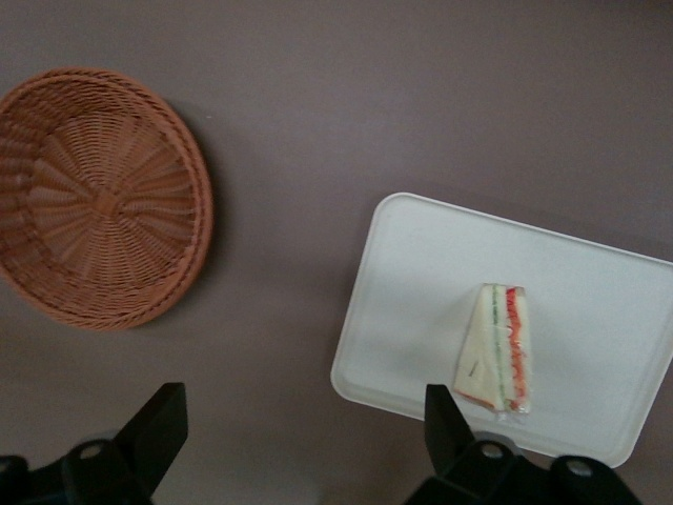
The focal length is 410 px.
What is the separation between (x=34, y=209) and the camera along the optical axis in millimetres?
505

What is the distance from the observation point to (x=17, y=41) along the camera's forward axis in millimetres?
489

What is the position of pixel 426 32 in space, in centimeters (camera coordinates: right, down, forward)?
(9.5, -24.8, 44.5)

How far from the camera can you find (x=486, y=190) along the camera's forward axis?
46.5cm

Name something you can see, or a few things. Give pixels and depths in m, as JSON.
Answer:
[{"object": "cream tray", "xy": [421, 295], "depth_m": 0.491}, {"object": "reddish-brown wicker basket", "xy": [96, 197], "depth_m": 0.497}, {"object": "sandwich", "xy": [498, 347], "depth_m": 0.437}]

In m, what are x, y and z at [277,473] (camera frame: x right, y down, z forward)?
(-0.084, 0.290, 0.545)

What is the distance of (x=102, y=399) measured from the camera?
0.553 meters

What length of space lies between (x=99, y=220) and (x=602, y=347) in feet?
2.058

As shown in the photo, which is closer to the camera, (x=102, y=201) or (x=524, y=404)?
(x=524, y=404)

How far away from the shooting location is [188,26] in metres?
0.467

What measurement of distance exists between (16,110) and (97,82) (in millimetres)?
106

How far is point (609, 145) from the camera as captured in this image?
44.5 cm

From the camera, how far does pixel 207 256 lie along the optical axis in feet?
1.661

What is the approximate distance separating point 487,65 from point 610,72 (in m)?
0.129

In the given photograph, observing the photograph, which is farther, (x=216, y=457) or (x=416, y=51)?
(x=216, y=457)

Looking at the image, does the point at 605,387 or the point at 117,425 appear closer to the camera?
the point at 605,387

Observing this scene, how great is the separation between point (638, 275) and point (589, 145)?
0.523 ft

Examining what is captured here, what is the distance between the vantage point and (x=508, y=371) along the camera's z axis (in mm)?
424
